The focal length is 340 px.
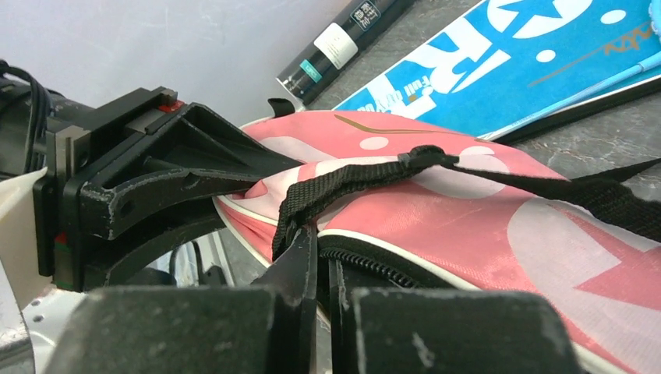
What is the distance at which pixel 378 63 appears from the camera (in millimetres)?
482

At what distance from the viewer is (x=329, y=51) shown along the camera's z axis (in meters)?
0.497

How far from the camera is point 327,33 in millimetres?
494

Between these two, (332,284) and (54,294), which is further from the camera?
(54,294)

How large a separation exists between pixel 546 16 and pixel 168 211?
40.9 cm

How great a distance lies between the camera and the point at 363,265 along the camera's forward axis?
0.092 m

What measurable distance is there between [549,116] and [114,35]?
1.690 ft

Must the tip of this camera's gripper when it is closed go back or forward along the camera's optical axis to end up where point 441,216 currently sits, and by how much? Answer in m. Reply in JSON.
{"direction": "back", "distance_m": 0.022}

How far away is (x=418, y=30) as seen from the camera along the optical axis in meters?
0.469

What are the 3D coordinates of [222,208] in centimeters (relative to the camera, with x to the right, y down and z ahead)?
(-5.8, 1.1, 18.3)

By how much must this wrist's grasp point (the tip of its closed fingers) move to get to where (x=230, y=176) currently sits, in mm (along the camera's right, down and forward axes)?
(-49, -23, 24)

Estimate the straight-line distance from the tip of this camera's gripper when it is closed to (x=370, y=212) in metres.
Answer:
0.029

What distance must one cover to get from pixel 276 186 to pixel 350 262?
0.096 m

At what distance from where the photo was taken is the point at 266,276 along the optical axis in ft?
0.279

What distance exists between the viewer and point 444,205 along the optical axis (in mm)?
132

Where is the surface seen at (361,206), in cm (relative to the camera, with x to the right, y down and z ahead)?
(1.3, 0.7, 13.1)

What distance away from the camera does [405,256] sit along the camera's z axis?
0.333 ft

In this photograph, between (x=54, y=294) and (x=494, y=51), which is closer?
(x=54, y=294)

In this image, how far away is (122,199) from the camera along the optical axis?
125 millimetres

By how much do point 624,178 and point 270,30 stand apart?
477 millimetres

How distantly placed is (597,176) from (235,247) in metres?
0.408

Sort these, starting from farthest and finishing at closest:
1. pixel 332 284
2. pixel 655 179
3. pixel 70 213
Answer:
1. pixel 655 179
2. pixel 70 213
3. pixel 332 284

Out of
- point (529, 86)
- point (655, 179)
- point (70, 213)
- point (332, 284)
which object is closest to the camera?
point (332, 284)

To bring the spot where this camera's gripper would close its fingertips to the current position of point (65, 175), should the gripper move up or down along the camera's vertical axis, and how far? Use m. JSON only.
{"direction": "up", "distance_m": 0.021}

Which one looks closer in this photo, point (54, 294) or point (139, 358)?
point (139, 358)

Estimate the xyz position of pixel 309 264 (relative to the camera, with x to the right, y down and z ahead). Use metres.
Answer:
(-0.005, 0.021, 0.093)

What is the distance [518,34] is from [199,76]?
0.431m
